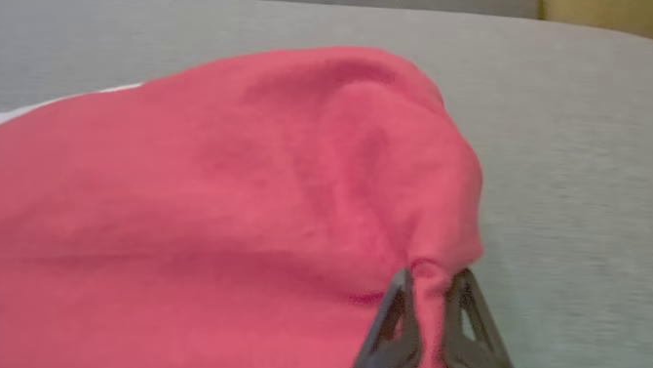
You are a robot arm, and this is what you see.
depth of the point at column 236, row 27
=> Around 29.4 cm.
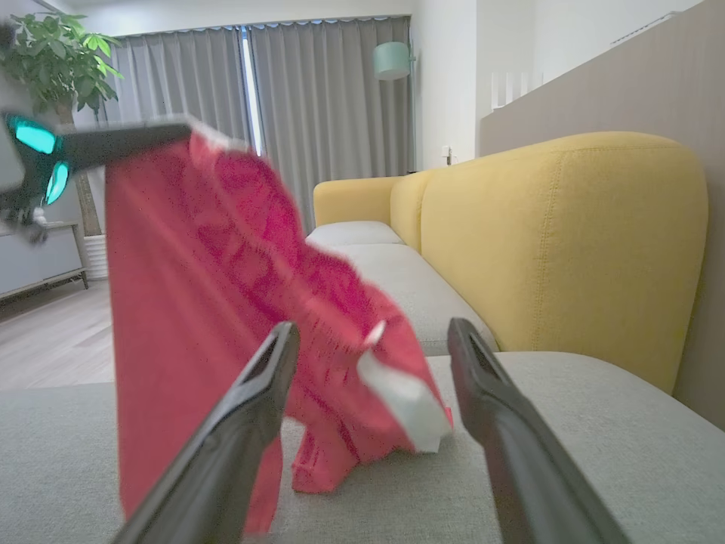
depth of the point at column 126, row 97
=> Around 353.7 cm.
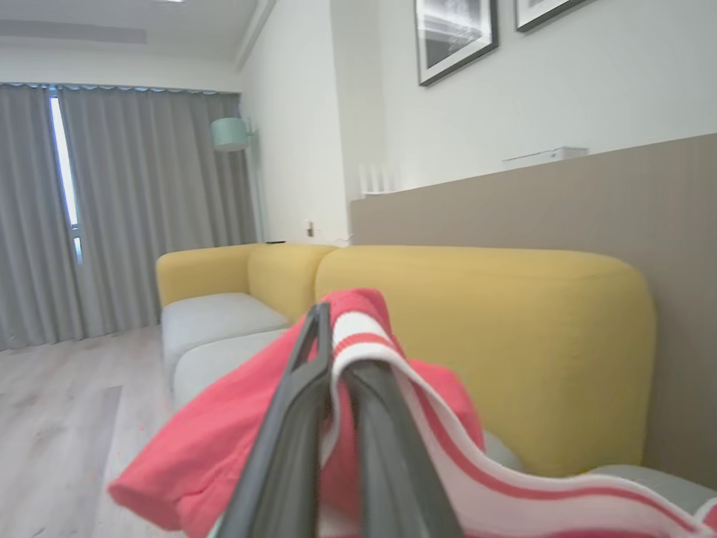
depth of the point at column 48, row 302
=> Around 273.4 cm.
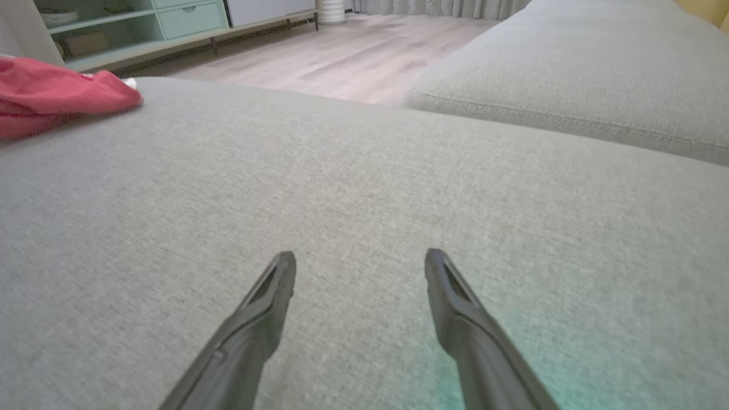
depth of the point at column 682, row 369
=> Around 9.7 cm.
